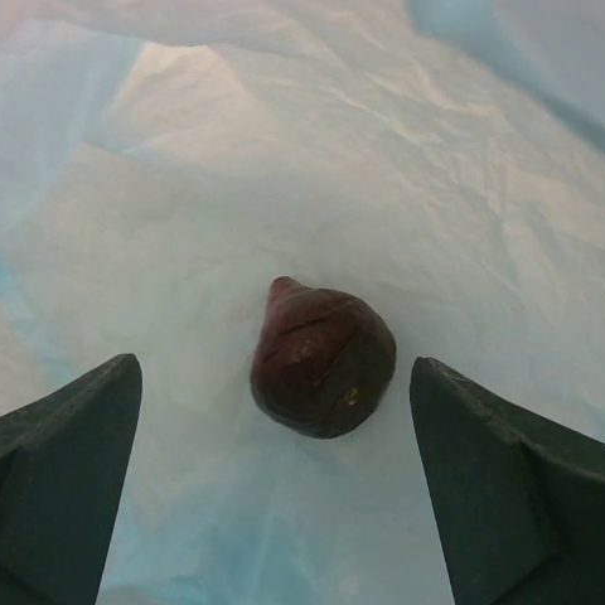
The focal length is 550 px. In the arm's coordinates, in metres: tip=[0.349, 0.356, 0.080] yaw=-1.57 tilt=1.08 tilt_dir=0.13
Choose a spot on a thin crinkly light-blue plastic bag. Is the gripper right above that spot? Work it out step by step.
Thin crinkly light-blue plastic bag: pixel (461, 164)
Where the gripper would land: (318, 381)
Gap right in the picture ≈ 0.060 m
Gap up in the picture ≈ 0.086 m
Picture right, in the arm's axes = (cos(yaw), sin(yaw)) = (cos(-1.57), sin(-1.57)) = (0.001, -1.000)
Picture up, in the arm's axes = (-sin(yaw), cos(yaw)) = (1.000, 0.001)
Move = gap right · picture right + gap up · picture up = 0.060 · (0.001, -1.000) + 0.086 · (1.000, 0.001) = (0.086, -0.060) m
New position = tip + move = (0.349, 0.356) + (0.086, -0.060) = (0.435, 0.296) m
Distance to move = √(0.086² + (-0.060)²) = 0.105 m
Lined up (within 0.02 m)? 0.105 ≥ 0.02, so no
